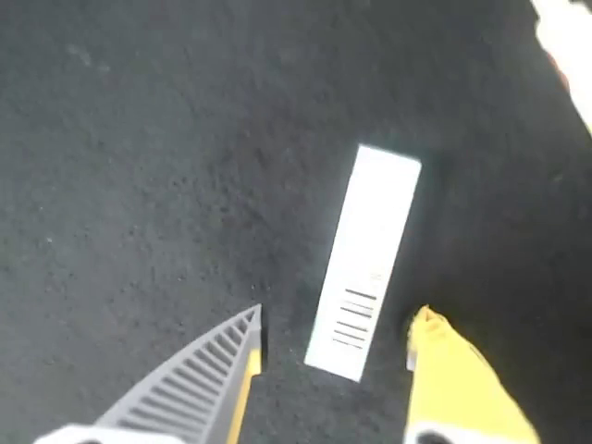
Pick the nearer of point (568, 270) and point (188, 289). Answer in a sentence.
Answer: Point (568, 270) is nearer.
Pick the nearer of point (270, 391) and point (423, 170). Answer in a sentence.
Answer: Point (423, 170) is nearer.
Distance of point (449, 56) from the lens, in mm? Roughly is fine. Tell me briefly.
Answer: Approximately 123 millimetres.
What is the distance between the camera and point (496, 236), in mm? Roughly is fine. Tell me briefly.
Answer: Approximately 129 millimetres.
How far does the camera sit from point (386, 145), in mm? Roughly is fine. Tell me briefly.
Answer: Roughly 131 millimetres.
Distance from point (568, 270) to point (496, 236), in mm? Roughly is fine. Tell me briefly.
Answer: Just about 23 millimetres.
